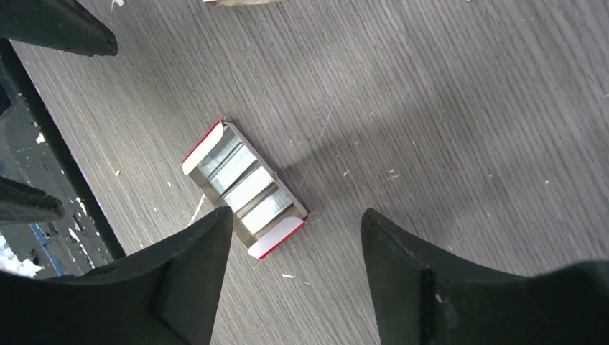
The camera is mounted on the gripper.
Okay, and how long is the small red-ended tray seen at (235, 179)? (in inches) 2.7 inches
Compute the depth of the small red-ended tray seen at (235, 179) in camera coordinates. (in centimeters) 17.3 centimeters
